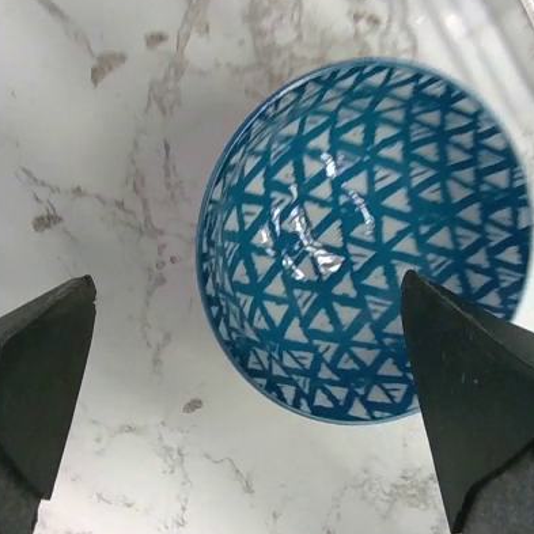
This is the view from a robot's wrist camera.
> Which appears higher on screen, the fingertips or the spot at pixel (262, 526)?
The fingertips.
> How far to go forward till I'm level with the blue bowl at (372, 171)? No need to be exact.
Approx. 7 cm.
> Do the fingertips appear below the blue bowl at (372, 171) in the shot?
Yes.
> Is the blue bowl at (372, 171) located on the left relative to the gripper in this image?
No
